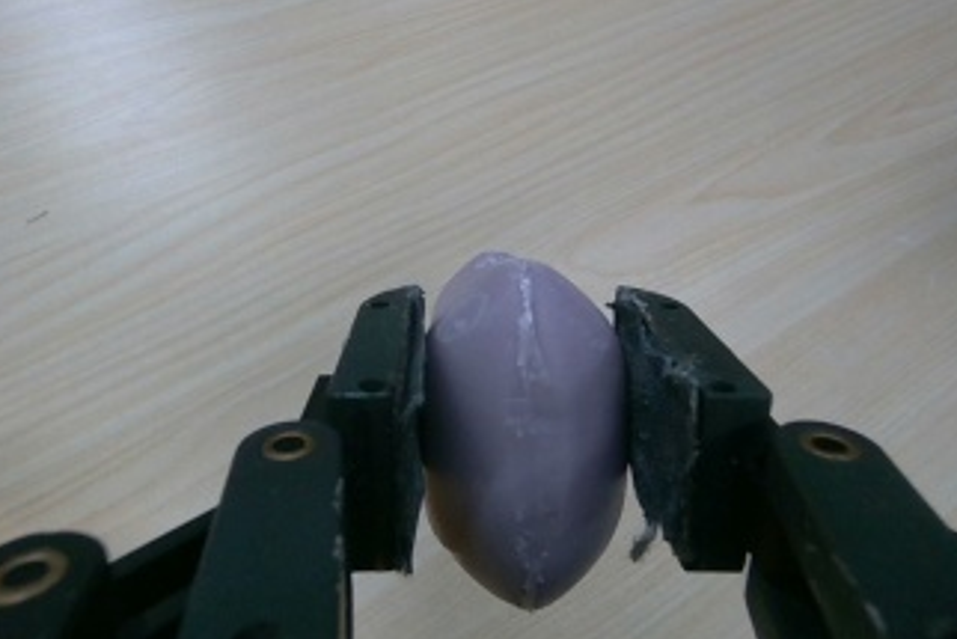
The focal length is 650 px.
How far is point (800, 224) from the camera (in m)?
0.291
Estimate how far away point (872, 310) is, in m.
0.267
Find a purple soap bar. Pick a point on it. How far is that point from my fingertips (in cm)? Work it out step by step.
Where the fingertips would meet: pixel (521, 337), depth: about 11.4 cm
Purple soap bar: pixel (524, 361), depth: about 8.3 cm
Forward = object depth - fingertip depth = 8.3 - 11.4 = -3.1 cm
Right of the fingertips: about -0.2 cm
Down from the fingertips: about 0.1 cm
Distance = sqrt(forward^2 + right^2 + down^2) = sqrt((-3.1)^2 + (-0.2)^2 + 0.1^2) = 3.1 cm
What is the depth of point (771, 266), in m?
0.277
